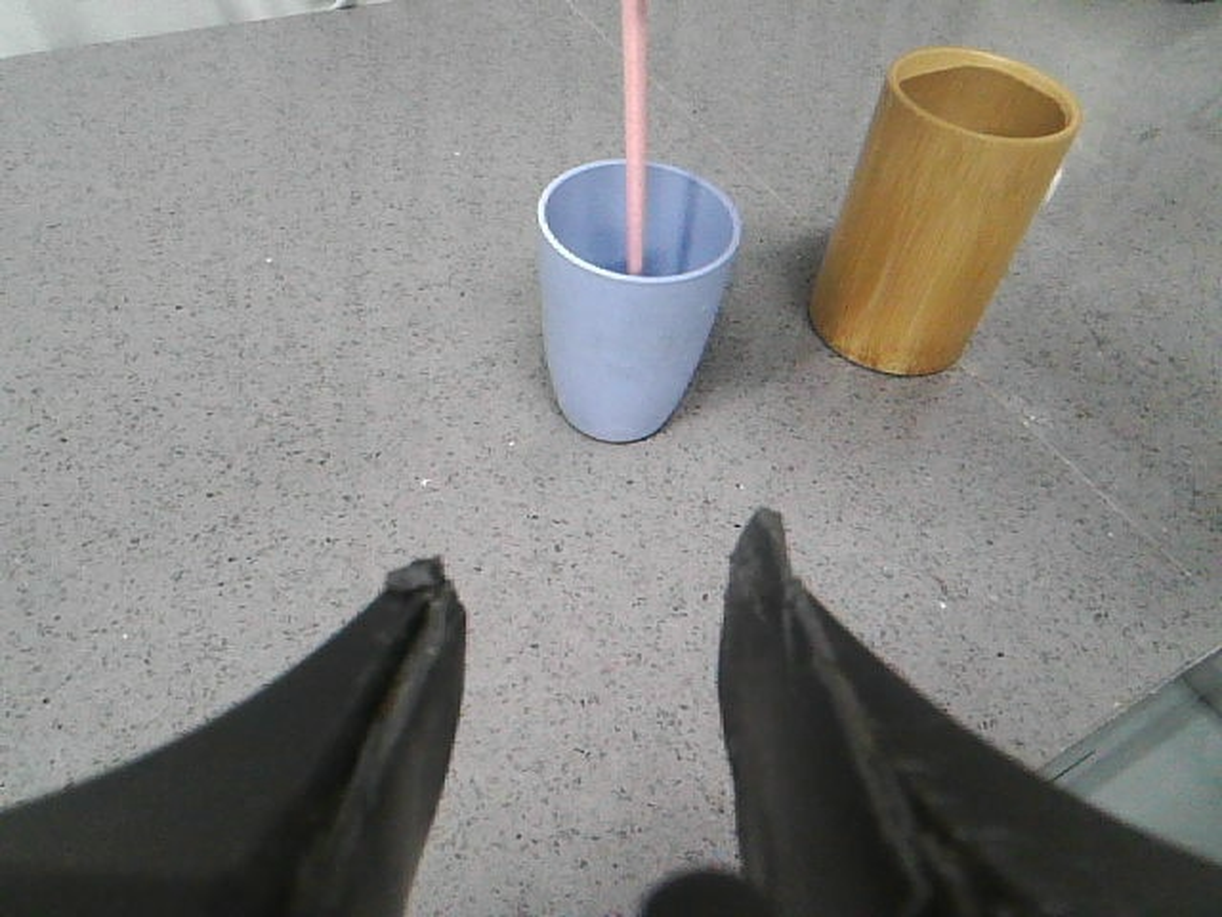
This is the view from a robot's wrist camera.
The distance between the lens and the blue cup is 35.7 cm.
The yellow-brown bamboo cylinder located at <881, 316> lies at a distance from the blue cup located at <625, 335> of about 15.3 cm.
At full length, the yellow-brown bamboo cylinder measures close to 14.9 cm.
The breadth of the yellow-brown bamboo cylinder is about 7.6 cm.
